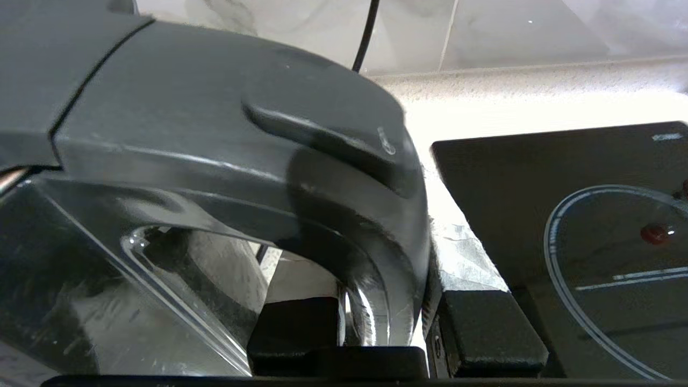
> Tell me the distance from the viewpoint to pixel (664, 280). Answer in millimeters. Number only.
287
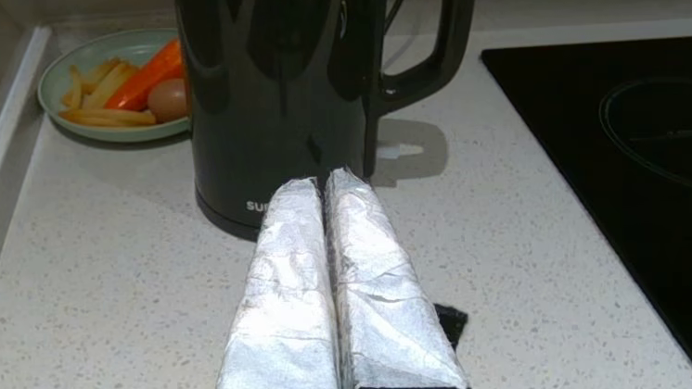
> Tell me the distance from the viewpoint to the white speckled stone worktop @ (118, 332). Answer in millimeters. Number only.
385
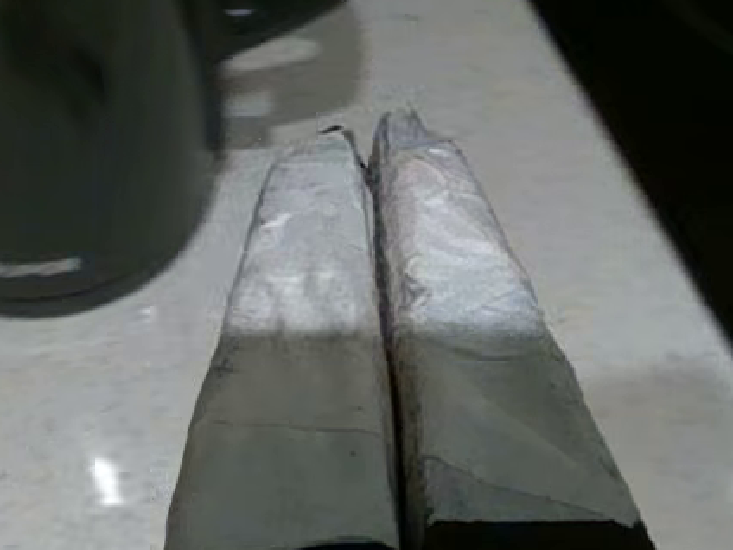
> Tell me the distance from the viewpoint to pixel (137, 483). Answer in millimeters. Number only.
403
